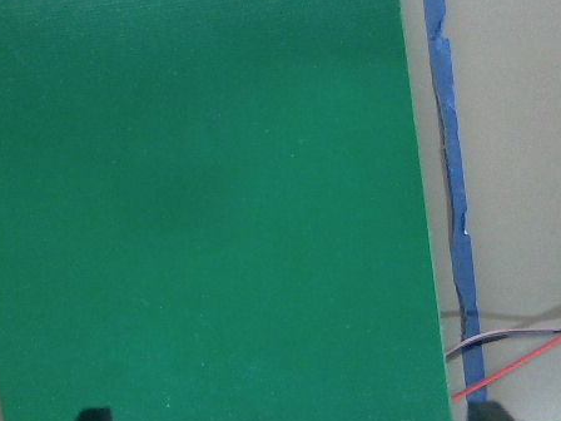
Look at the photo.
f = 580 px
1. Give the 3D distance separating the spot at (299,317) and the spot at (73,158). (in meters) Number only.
0.090
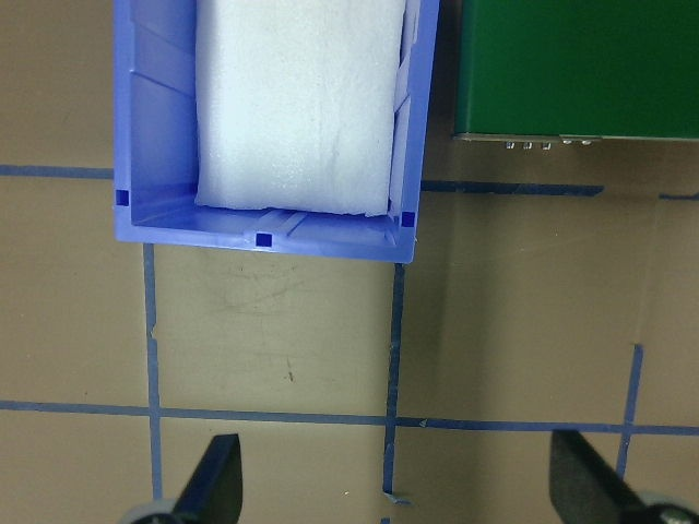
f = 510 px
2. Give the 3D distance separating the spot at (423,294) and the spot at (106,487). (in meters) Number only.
0.389
